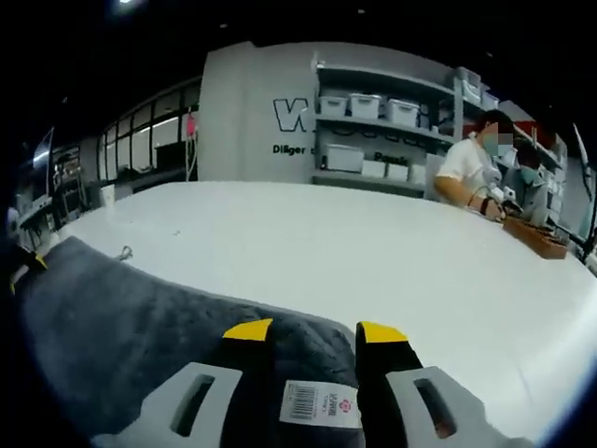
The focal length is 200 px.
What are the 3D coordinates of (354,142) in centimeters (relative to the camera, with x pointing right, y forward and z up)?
(55.0, 223.6, 112.1)

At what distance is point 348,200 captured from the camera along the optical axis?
0.611 metres

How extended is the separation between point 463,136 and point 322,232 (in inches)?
96.67

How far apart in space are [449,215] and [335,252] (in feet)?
1.758

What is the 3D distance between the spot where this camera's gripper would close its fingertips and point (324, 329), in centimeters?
3.5

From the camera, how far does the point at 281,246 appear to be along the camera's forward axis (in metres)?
0.295

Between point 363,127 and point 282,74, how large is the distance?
1.301m

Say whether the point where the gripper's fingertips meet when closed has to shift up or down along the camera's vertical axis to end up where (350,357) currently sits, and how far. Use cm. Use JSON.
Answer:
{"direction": "down", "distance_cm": 3.8}

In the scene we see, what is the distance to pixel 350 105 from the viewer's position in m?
1.706

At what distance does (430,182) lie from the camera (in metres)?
1.146

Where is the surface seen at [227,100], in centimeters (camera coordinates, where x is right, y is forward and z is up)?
(-111.2, 205.2, 177.9)

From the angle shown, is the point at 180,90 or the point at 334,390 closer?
the point at 334,390

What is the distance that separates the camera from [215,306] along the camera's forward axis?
164mm

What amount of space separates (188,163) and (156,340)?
2.866m

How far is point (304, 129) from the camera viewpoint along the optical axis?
2263 mm

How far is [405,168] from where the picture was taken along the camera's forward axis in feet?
6.331

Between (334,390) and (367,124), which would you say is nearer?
(334,390)

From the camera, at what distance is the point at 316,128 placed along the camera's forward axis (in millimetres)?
2188

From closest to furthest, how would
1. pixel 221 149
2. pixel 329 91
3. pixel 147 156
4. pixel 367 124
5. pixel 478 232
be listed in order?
1. pixel 478 232
2. pixel 367 124
3. pixel 329 91
4. pixel 221 149
5. pixel 147 156

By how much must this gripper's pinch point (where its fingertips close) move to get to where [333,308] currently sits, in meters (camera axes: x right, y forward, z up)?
(0.012, 0.054, -0.019)

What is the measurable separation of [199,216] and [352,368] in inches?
17.12

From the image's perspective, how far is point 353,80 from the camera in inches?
66.93

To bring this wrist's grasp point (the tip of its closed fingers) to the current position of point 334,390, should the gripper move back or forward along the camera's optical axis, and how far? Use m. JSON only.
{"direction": "back", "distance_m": 0.030}

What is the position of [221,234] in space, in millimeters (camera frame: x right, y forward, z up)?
(-155, 324, -4)

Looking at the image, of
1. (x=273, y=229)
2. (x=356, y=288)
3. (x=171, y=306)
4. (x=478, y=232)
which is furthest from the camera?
(x=478, y=232)

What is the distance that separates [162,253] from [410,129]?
2.000 metres
